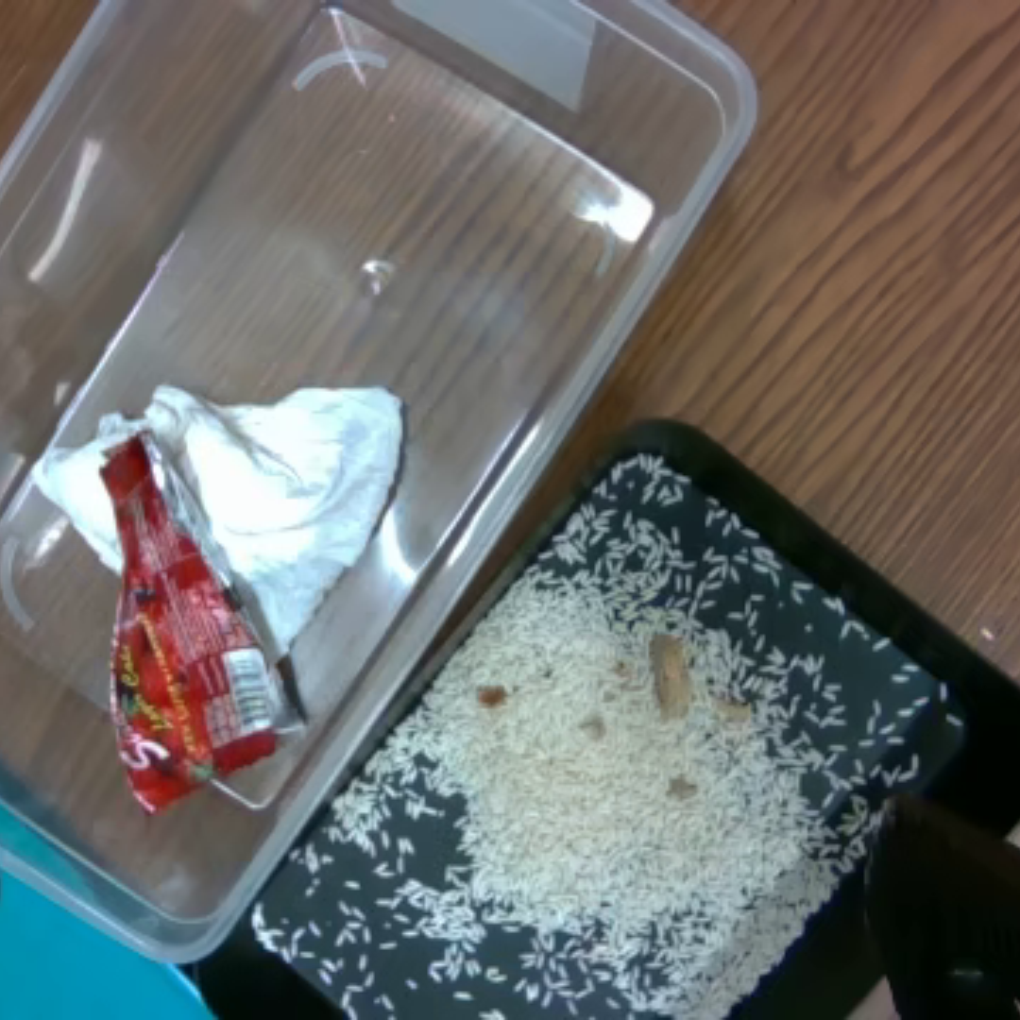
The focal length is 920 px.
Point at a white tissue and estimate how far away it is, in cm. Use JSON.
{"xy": [284, 466], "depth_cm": 34.7}
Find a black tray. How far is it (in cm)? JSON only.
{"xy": [995, 752], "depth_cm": 32.7}
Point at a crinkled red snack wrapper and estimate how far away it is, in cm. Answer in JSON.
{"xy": [196, 692], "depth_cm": 34.2}
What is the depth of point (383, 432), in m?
0.356
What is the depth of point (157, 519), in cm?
32.6
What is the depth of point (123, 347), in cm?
37.7
